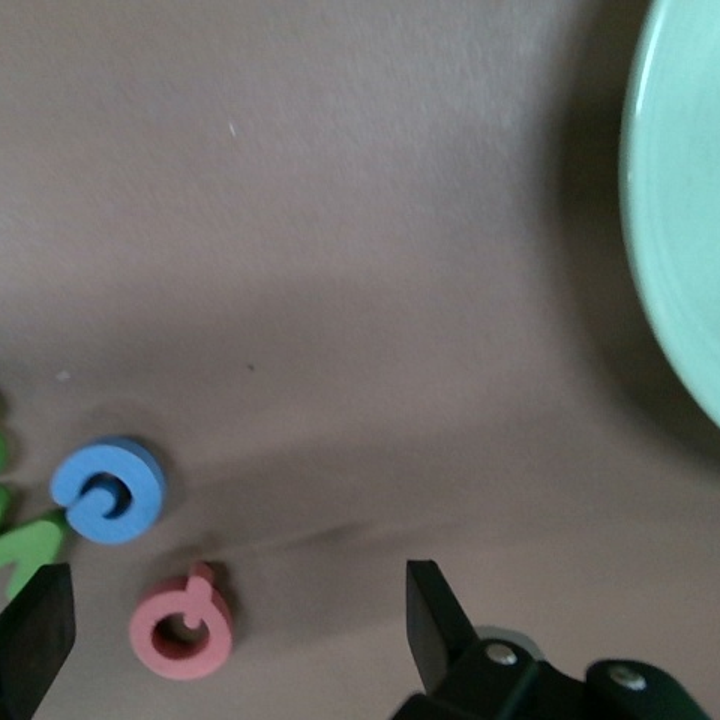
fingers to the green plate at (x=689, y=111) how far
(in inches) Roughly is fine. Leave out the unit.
7

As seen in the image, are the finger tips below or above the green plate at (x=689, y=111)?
below

